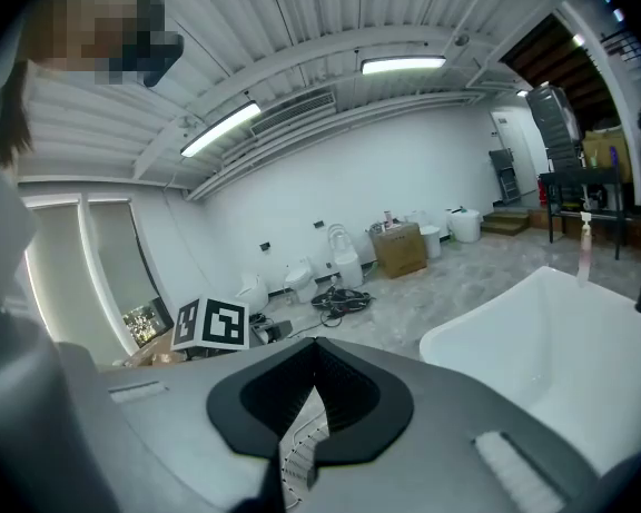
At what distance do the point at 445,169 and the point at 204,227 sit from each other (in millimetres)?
4797

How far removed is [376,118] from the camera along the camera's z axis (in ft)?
7.592

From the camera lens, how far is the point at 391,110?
2.204 meters

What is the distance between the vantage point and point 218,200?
302.2 centimetres

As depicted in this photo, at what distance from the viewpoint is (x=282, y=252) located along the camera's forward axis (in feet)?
10.231

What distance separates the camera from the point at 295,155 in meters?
2.708

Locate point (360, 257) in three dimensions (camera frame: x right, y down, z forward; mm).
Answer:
(716, 19, 2998)

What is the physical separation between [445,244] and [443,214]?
0.565 meters

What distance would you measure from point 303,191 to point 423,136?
96.49 inches

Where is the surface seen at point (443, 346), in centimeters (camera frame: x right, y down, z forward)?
(38.4, 28.1, 42.0)

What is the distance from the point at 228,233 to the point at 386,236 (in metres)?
2.926

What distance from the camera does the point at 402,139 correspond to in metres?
2.451

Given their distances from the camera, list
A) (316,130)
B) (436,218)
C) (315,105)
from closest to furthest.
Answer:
(315,105), (316,130), (436,218)

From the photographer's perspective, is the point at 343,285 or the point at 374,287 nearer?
the point at 374,287

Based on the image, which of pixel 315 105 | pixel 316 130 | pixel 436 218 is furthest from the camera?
pixel 436 218

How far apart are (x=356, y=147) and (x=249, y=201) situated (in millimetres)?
2178

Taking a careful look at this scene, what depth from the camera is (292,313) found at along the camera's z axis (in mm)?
2332

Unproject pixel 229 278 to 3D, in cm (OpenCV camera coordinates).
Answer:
(-191.7, 47.3, 328.5)

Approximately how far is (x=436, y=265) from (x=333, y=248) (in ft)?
5.185

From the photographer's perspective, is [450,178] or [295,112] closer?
[295,112]

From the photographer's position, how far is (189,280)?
234.9 centimetres

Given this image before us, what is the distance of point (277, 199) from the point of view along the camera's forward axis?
114.66 inches

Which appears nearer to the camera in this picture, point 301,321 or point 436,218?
point 301,321
